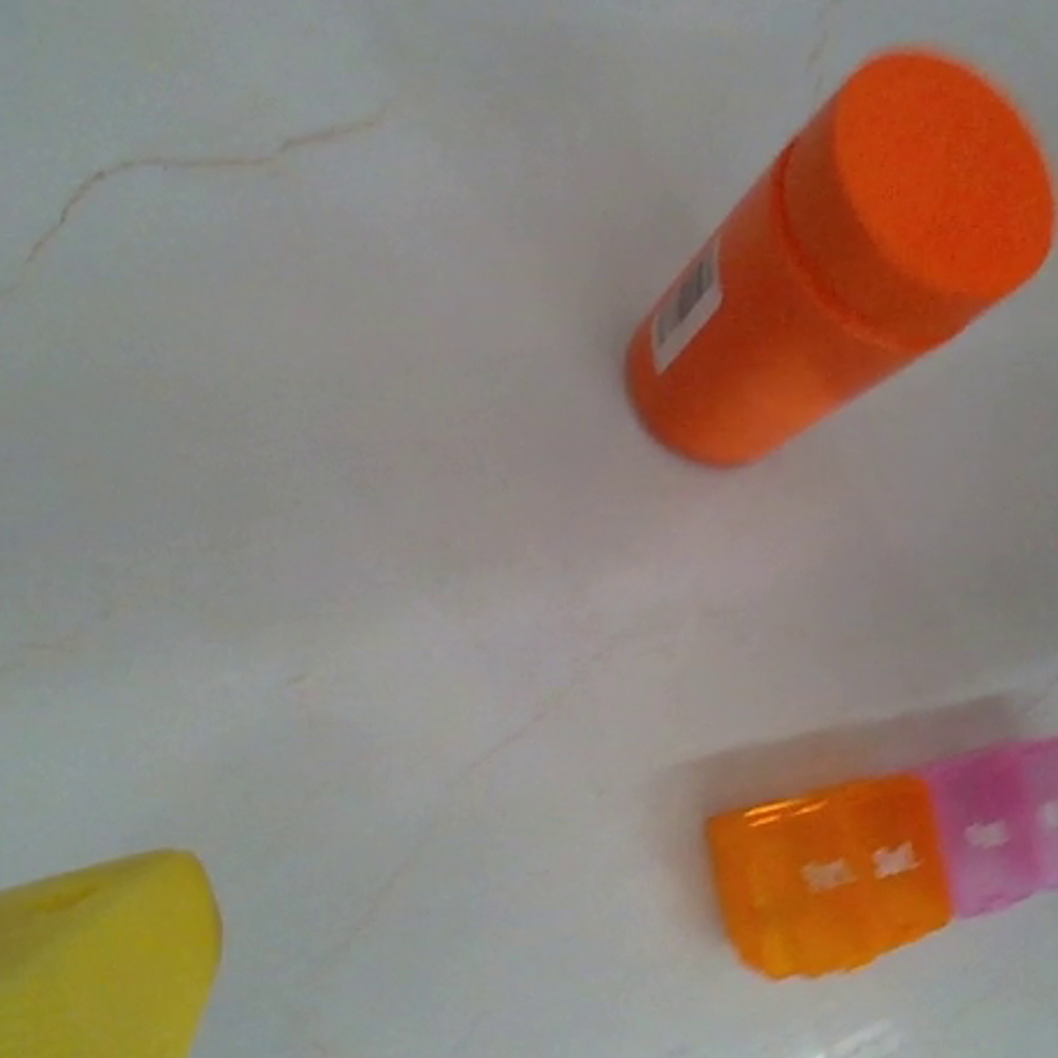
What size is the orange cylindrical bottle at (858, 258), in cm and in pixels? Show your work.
Actual span ≈ 11.3 cm
Opposite edges: (670, 446), (1010, 107)
Apparent span = √((1010 - 670)² + (446 - 107)²) = 480 px
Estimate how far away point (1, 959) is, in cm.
7.0
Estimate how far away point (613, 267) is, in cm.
26.1
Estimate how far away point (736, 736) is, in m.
0.246
